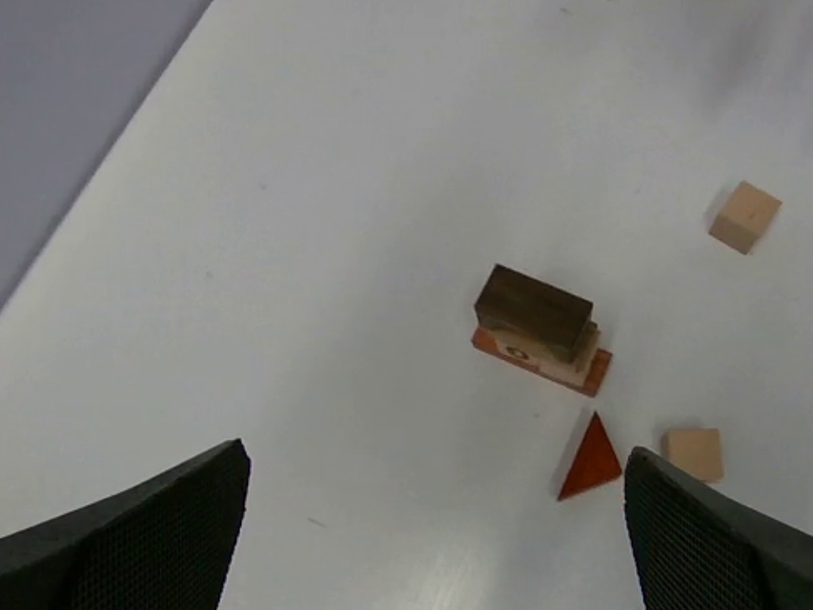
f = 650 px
Prompt: How wide is the tan cube at 750,209 from the gripper's point of view?
Response: 2.9 cm

Prompt: Compute the depth of the tan cube at 750,209 in camera coordinates.
Response: 41.8 cm

